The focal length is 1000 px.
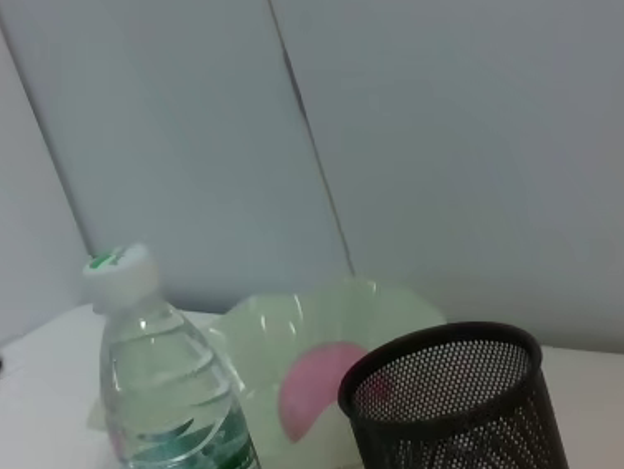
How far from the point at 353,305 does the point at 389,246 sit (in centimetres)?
6.0

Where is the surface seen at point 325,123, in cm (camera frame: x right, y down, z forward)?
(0.9, -7.7, 69.4)

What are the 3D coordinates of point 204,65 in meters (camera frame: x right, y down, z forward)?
(-0.082, -0.129, 0.760)

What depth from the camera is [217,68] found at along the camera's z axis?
751 mm

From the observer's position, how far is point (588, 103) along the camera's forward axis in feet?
1.789

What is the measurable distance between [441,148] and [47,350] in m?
0.461

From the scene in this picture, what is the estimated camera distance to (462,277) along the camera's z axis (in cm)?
66.6

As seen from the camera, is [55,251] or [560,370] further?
[55,251]

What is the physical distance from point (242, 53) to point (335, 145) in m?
0.099

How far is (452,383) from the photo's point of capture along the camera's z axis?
44.6 centimetres

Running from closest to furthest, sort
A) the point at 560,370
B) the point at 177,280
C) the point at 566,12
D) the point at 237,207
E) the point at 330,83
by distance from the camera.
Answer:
the point at 566,12 → the point at 560,370 → the point at 330,83 → the point at 237,207 → the point at 177,280

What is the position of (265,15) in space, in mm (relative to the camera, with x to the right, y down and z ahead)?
(-32, -150, 689)

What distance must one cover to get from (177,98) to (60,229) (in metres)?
0.272

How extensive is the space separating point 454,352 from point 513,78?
19.5 centimetres

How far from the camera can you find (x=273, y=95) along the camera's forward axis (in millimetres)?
719

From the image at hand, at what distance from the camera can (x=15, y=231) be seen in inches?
38.31

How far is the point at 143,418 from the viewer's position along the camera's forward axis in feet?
1.401

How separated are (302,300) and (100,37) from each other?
0.314m

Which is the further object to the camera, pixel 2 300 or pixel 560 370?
pixel 2 300

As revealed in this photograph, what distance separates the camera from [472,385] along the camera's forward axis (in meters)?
0.443

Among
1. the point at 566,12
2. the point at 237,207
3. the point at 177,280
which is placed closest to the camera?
the point at 566,12

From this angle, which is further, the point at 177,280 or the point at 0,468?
the point at 177,280

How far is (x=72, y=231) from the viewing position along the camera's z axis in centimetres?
101.5
